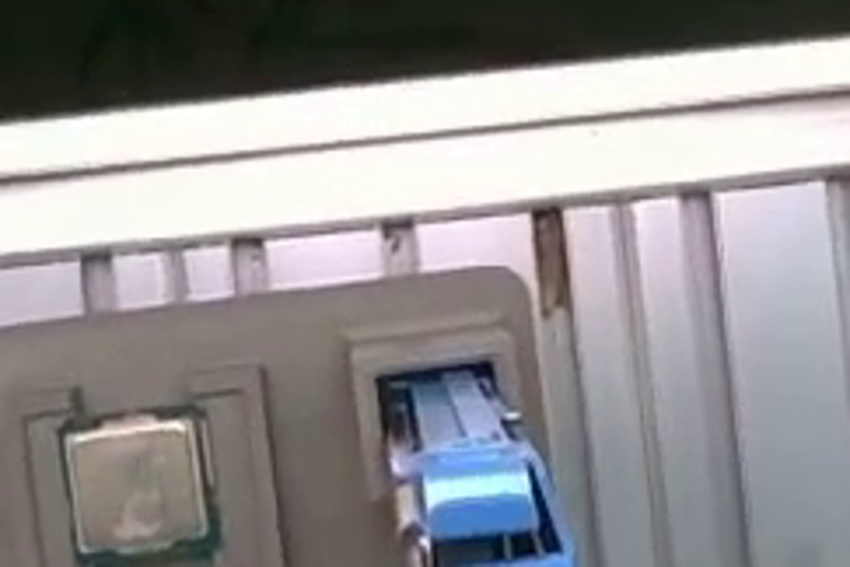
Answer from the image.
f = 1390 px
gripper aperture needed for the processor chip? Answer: 0.035m
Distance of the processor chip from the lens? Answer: 0.344m
